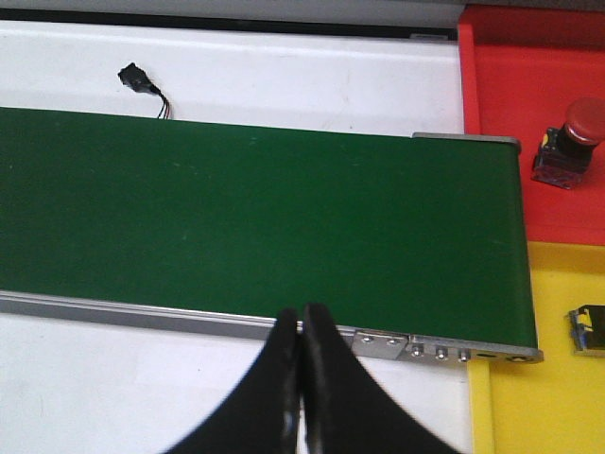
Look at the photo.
vertical aim offset for the red button, gripper frame (inches; use signs: + is up): 0.8
the red button horizontal offset from tool tip (inches; positive means right): 8.0
fingertips to the red button along approach axis (inches): 9.9
